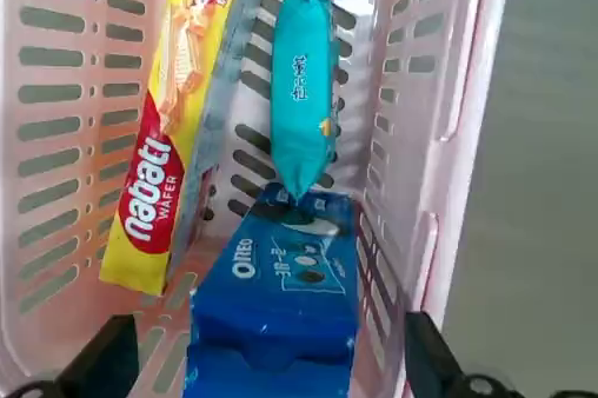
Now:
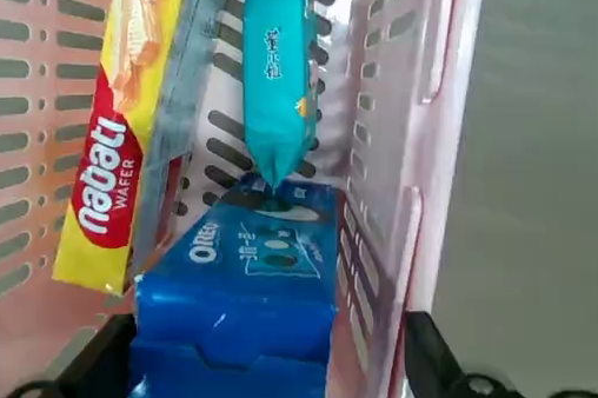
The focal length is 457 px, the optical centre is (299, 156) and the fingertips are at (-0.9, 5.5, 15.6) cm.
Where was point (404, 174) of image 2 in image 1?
[422, 201]
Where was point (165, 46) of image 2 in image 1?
[207, 75]
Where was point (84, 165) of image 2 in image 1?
[131, 179]
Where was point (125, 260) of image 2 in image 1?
[165, 265]
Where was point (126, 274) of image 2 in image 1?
[165, 277]
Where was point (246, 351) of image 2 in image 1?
[283, 356]
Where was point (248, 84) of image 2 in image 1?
[276, 104]
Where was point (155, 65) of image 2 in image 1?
[198, 92]
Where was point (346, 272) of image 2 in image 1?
[362, 279]
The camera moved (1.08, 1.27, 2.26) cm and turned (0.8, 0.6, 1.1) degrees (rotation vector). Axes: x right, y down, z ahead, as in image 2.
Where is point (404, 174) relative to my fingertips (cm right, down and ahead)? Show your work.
Match in image 1: (422, 201)
Lens distortion: small
Without the rotation = (422, 201) rotated by (-0.8, -0.6, -1.1) degrees = (418, 205)
Disparity in y = 205 - 174 = 31 px
Pixels from centre = 205 - 156 = 49 px
Depth = (focal length * move down - pixels from centre * move ahead) / disparity = (457 * 1.27 - 49 * 2.26) / 31 = (580.39 - 110.74) / 31 = 469.65 / 31 = 15.1 cm
Right of the camera = (x - centre x) * depth / focal length = (404 - 299) * 15.1 / 457 = 3.5 cm
Down from the camera = (y - centre y) * depth / focal length = (174 - 156) * 15.1 / 457 = 0.6 cm
From the fingertips = (right, down, depth) - fingertips = (3.5, 0.6, 15.1) - (-0.9, 5.5, 15.6) = (4.4, -4.9, -0.5) cm
Is that point where the fingertips would close? no
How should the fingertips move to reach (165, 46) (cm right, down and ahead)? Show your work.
Match in image 1: (207, 75)
Lens distortion: small
Without the rotation = (207, 75) rotated by (-0.8, -0.6, -1.1) degrees = (201, 83)
Disparity in y = 83 - 46 = 37 px
Pixels from centre = 83 - 156 = -73 px
Depth = (focal length * move down - pixels from centre * move ahead) / disparity = (457 * 1.27 - (-73) * 2.26) / 37 = (580.39 - (-164.98)) / 37 = 745.37 / 37 = 20.1 cm
Right of the camera = (x - centre x) * depth / focal length = (165 - 299) * 20.1 / 457 = -5.9 cm
Down from the camera = (y - centre y) * depth / focal length = (46 - 156) * 20.1 / 457 = -4.8 cm
From the fingertips = (right, down, depth) - fingertips = (-5.9, -4.8, 20.1) - (-0.9, 5.5, 15.6) = (-5.0, -10.3, 4.5) cm
Is that point where the fingertips would close? no
